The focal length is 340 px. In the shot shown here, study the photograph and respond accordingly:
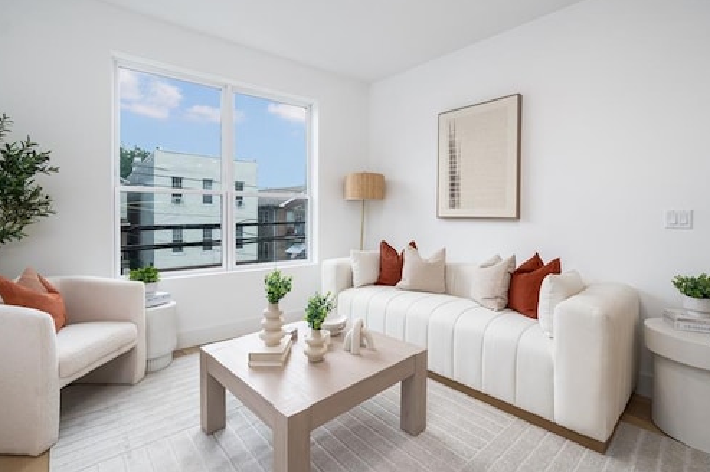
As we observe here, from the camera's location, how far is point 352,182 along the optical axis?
12.4 feet

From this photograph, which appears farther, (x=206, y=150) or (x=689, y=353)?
(x=206, y=150)

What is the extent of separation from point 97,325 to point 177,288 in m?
0.77

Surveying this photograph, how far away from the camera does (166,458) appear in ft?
5.61

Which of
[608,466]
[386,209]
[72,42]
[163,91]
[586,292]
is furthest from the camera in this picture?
[386,209]

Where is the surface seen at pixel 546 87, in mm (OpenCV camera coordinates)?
(1525, -1195, 2651)

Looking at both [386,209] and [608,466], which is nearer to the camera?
[608,466]

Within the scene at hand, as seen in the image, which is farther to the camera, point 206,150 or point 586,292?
point 206,150

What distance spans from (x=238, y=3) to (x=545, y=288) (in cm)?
294

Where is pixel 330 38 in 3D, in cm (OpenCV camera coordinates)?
(-22, -181, 304)

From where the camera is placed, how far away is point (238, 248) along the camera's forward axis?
3463mm

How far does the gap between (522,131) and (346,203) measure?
2.03m

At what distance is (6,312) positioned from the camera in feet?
5.56

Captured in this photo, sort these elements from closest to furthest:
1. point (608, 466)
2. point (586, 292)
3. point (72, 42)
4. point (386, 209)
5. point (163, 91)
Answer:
point (608, 466)
point (586, 292)
point (72, 42)
point (163, 91)
point (386, 209)

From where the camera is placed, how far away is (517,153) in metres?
2.81

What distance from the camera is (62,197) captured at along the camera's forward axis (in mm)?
2510

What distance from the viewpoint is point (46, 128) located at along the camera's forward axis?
2.44 meters

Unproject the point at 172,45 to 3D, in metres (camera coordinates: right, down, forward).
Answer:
(-1.55, -1.63, 2.86)

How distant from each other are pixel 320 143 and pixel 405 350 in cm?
262

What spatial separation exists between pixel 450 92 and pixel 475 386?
2.63m

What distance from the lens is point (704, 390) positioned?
5.65 feet

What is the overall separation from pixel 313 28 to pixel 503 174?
207 centimetres

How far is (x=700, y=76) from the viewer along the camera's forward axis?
1.99 metres
